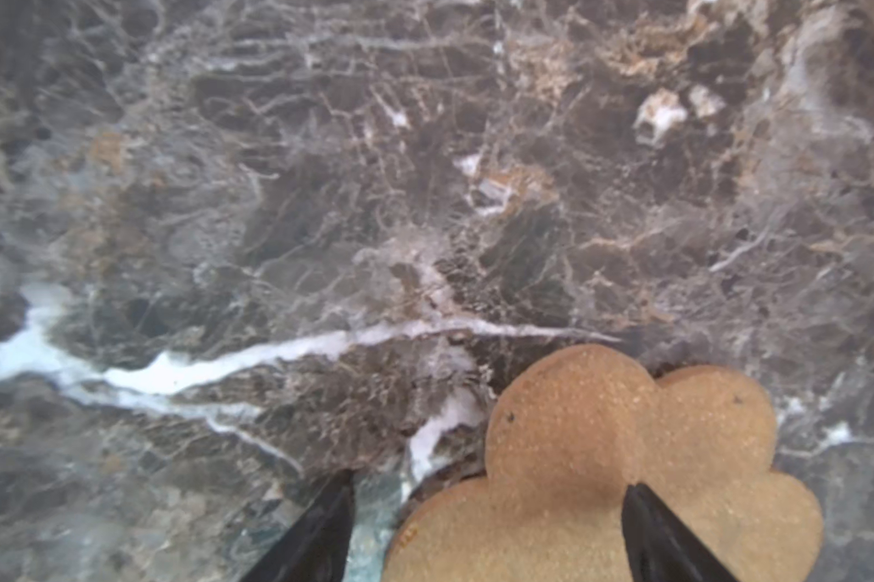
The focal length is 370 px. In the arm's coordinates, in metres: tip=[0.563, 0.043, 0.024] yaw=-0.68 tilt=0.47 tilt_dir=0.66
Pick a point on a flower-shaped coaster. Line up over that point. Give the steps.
Flower-shaped coaster: pixel (589, 479)
Spot straight below the gripper: (479, 497)
Error right in the image ≈ 0.030 m
Error up in the image ≈ 0.003 m
Image right, in the arm's axes = (cos(yaw), sin(yaw)) = (cos(-0.68), sin(-0.68)) = (0.778, -0.629)
Image up, in the arm's axes = (-sin(yaw), cos(yaw)) = (0.629, 0.778)
Move = error right × image right + error up × image up = 0.030 × (0.778, -0.629) + 0.003 × (0.629, 0.778) = (0.025, -0.017) m
Goal = tip + move = (0.563, 0.043) + (0.025, -0.017) = (0.588, 0.026) m
Distance to move = √(0.025² + (-0.017)²) = 0.030 m
Lined up before the move (within 0.02 m)? 0.030 ≥ 0.02, so no
